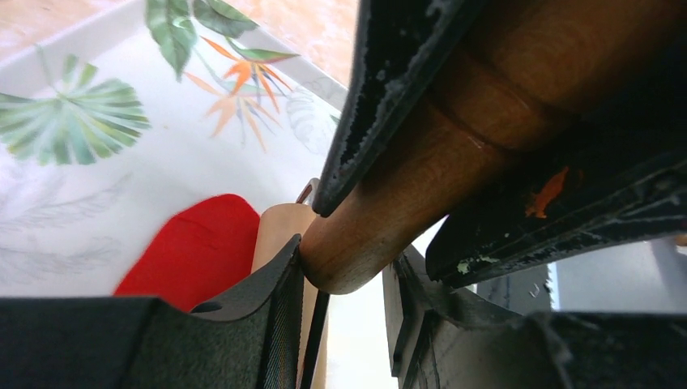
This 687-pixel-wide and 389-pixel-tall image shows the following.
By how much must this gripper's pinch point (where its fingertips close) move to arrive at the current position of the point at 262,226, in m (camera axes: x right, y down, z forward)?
(-0.045, -0.003, 0.033)

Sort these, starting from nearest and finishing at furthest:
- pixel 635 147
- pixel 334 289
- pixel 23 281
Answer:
pixel 635 147, pixel 334 289, pixel 23 281

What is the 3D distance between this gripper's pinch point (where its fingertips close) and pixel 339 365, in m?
0.092

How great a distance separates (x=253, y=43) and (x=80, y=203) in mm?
174

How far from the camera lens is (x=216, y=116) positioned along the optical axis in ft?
0.773

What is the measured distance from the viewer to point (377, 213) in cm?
8.5

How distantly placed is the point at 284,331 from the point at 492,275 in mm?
50

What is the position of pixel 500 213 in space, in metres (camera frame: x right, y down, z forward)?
(0.030, 0.004, 0.070)

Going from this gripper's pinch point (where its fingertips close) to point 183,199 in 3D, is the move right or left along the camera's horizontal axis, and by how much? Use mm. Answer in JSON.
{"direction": "left", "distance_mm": 94}

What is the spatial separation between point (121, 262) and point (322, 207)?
140mm

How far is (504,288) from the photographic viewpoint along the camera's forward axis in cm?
29.8

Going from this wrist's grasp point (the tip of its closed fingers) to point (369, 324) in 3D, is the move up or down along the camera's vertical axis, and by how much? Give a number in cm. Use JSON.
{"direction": "down", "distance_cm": 6.2}

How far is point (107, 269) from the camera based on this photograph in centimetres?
16.4

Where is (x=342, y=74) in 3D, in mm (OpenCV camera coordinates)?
(-7, -113, 330)

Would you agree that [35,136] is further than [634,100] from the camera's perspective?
Yes

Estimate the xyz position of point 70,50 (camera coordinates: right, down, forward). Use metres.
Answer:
(-0.166, -0.085, 0.205)

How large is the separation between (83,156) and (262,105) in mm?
117

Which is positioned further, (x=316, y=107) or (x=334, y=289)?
(x=316, y=107)

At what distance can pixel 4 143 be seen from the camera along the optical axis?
6.60 inches

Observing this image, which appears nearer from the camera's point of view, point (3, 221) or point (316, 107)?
point (3, 221)

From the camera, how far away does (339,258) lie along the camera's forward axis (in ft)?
0.339

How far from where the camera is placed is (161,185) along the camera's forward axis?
195mm

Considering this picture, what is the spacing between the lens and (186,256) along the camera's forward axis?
183mm

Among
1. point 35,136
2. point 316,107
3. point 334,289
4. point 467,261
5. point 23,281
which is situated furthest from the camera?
point 316,107

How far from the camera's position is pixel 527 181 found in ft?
0.220

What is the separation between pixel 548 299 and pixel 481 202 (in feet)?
0.989

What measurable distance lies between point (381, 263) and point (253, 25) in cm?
24.6
